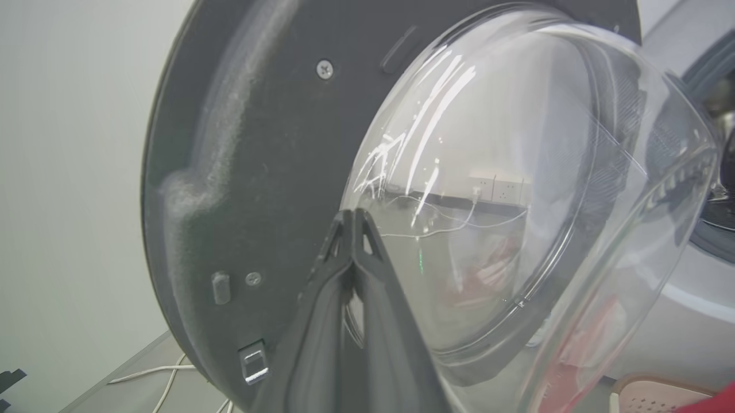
depth reading for pixel (666, 47): 298mm
